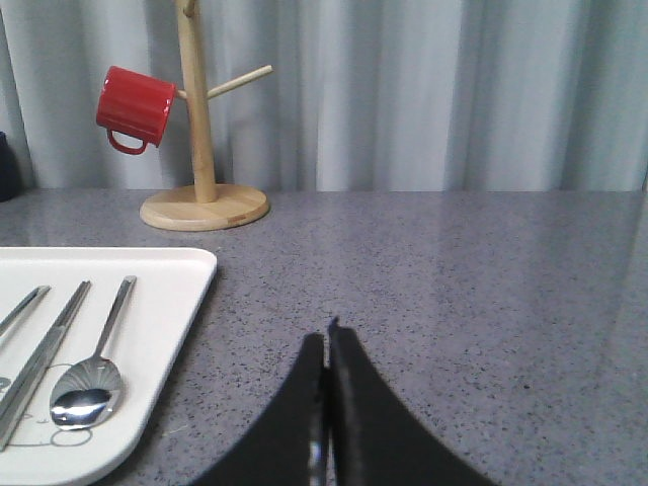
Which is the more distant of the point at x=204, y=138 and the point at x=617, y=305?
In this photo, of the point at x=204, y=138 and the point at x=617, y=305, the more distant one is the point at x=204, y=138.

the depth at the point at x=296, y=450? A rough figure will do.
From the viewpoint of this photo, the point at x=296, y=450 is 69 millimeters away.

The point at x=455, y=397 and the point at x=386, y=45: which is further from the camera?
Comparing how far the point at x=455, y=397 and the point at x=386, y=45 are from the camera, the farther is the point at x=386, y=45.

Work out how far the point at x=548, y=68 is from the camera's viewpoint. A rough figure will do.
Seen from the camera, the point at x=548, y=68 lies at a depth of 624 millimeters.

Estimate depth: the point at x=324, y=129. A rough figure will do.
Seen from the camera, the point at x=324, y=129 lies at a depth of 653 millimeters.

